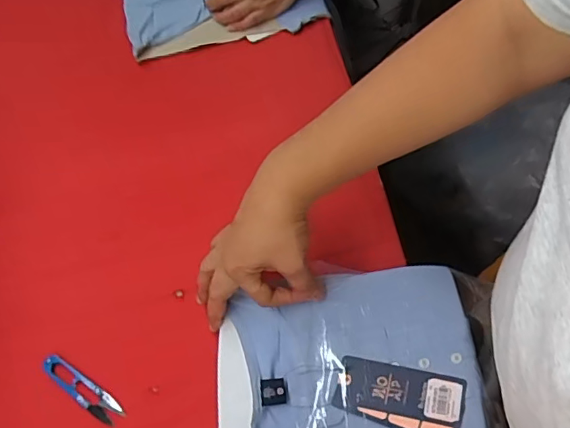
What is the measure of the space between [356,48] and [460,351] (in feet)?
2.75

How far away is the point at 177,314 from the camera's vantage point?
1.899ft

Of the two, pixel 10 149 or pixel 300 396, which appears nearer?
pixel 300 396

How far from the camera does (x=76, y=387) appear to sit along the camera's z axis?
21.70 inches

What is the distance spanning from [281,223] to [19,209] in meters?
0.40

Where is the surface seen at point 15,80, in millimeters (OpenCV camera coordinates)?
(-351, -175, 761)

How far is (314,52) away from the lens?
0.75 meters

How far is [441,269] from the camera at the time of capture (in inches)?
20.11

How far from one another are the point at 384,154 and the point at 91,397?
387 mm

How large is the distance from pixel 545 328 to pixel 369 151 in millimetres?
198

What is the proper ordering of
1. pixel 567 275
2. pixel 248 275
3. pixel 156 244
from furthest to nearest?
pixel 156 244, pixel 248 275, pixel 567 275

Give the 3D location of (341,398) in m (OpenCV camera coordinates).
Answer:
(0.056, 0.176, 0.471)

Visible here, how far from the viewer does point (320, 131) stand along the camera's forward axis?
43.3 cm

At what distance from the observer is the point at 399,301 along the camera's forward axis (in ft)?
1.65

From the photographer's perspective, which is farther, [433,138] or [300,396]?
[300,396]

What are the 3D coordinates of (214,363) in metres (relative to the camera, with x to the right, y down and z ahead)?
(-0.071, 0.159, 0.548)

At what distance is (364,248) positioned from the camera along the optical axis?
1.919ft

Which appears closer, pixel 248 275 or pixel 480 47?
pixel 480 47

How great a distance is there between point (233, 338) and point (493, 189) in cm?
75.7

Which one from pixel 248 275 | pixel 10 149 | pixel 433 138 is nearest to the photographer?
pixel 433 138

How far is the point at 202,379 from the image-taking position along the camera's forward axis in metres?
0.54

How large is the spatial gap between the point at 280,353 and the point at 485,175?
77.1 centimetres

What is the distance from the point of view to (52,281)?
0.62 m
